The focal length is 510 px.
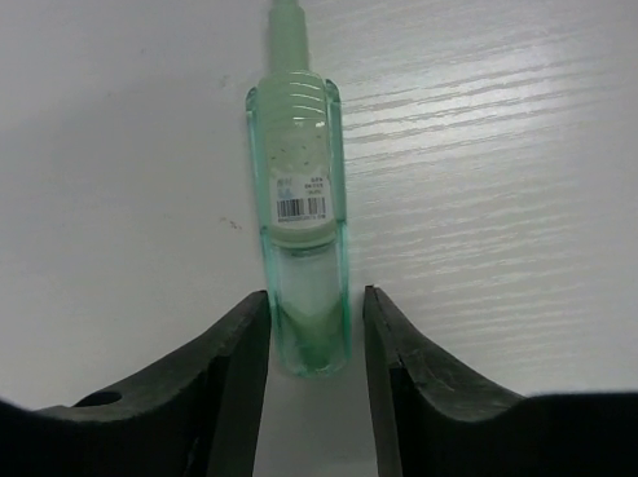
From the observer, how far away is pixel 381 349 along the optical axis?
10.1cm

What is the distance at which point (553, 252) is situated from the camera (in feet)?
0.467

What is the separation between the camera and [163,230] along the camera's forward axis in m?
0.154

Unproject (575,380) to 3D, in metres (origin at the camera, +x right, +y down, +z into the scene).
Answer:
(0.073, 0.040, 0.142)

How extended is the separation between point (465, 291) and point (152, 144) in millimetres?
102

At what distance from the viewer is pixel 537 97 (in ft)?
0.466

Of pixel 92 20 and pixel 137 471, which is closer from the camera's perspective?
pixel 137 471

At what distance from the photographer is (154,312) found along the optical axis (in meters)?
0.154

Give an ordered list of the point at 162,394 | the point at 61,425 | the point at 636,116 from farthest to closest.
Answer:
the point at 636,116 > the point at 162,394 > the point at 61,425

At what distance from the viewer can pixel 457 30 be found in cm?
14.4

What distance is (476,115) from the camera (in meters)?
0.144

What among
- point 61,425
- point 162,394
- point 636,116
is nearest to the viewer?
point 61,425

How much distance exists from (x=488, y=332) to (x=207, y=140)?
99 mm

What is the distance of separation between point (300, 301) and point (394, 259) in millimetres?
29

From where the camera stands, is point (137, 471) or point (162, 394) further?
point (162, 394)

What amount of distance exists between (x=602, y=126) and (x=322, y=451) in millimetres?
123

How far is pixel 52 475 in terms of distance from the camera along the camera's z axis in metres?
0.041

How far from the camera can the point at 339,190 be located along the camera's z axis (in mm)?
145

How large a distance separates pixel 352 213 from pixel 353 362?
0.043m

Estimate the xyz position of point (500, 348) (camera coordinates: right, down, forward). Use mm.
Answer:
(52, 31, 144)

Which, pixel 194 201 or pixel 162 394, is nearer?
pixel 162 394

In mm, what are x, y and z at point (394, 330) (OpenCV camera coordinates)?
(16, 20, 109)

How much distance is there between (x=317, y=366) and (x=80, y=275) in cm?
7.7
